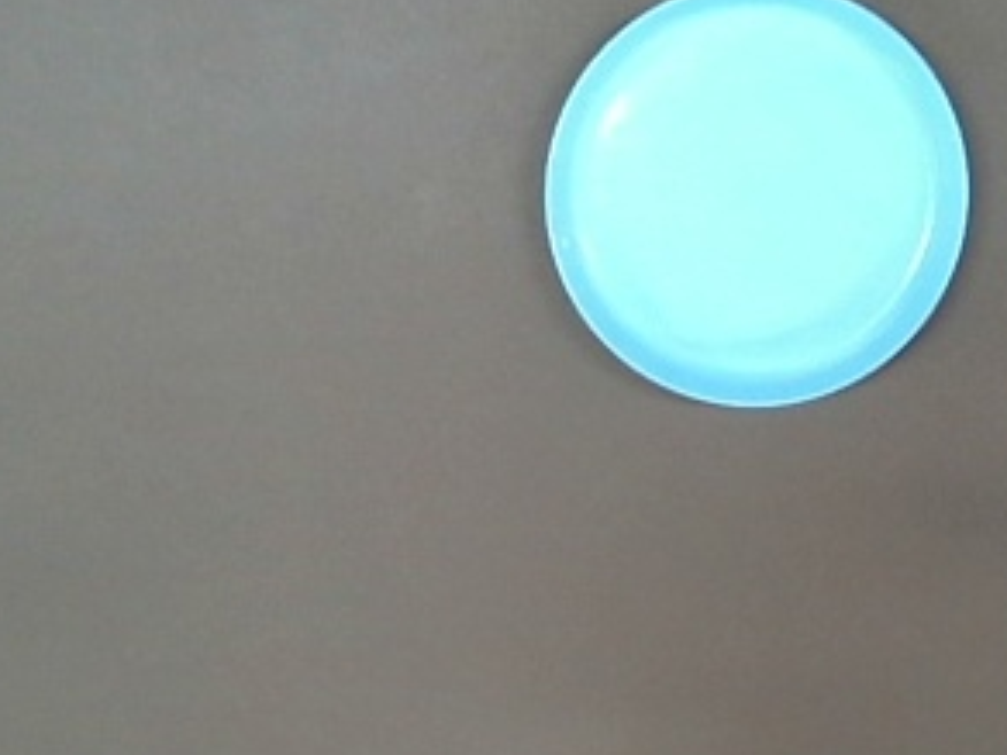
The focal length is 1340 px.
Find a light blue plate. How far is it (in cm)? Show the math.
Location: (760, 180)
Opposite edges: (546, 193), (967, 193)
Apparent size = 967 − 546 = 421 px
Actual size ≈ 18.6 cm
Distance from the camera = focal length × actual size / apparent size = 1340 × 18.6 / 421 = 59.2 cm
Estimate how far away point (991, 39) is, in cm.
58.7
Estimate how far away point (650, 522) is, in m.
0.640
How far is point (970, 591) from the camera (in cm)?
64.1
